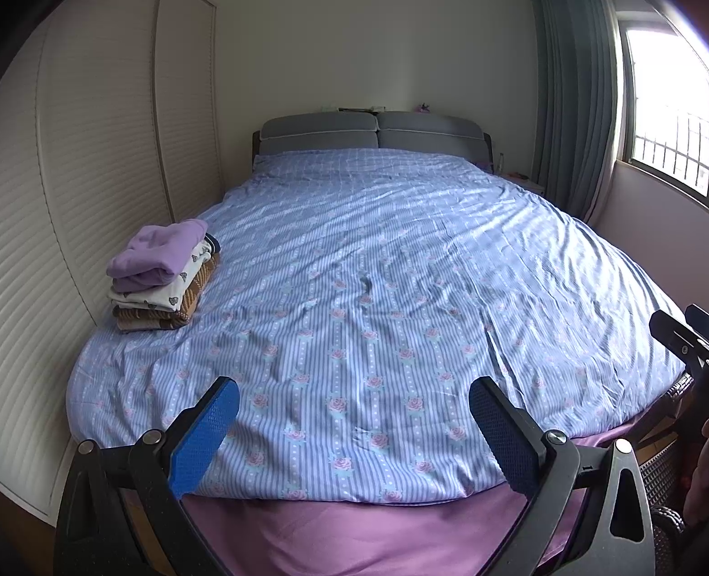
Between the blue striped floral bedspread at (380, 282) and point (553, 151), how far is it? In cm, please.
Around 227.1 centimeters.

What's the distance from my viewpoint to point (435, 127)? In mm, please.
Depth: 1824 millimeters.

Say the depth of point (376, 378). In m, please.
Depth: 0.371 meters.

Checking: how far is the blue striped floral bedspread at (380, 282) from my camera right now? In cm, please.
54.5 centimeters.

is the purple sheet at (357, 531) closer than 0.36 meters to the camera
Yes.

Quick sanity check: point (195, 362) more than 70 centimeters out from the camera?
No.

